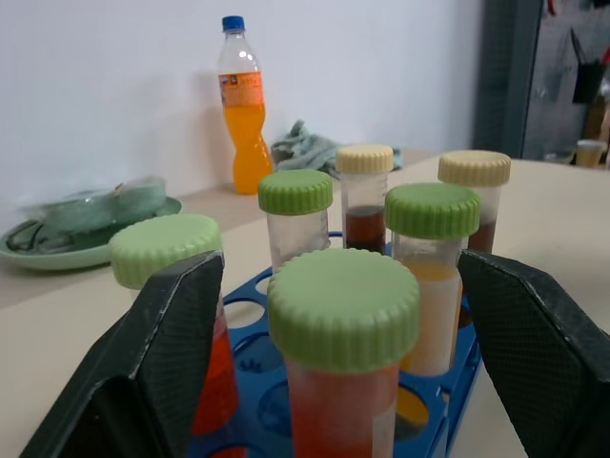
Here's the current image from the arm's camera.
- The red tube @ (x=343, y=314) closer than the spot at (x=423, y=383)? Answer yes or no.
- Yes
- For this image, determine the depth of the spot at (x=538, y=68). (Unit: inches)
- 43.6 in
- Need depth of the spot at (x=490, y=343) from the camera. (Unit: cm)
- 8.6 cm
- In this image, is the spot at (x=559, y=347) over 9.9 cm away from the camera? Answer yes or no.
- No
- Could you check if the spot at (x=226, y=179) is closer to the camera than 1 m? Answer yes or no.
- Yes
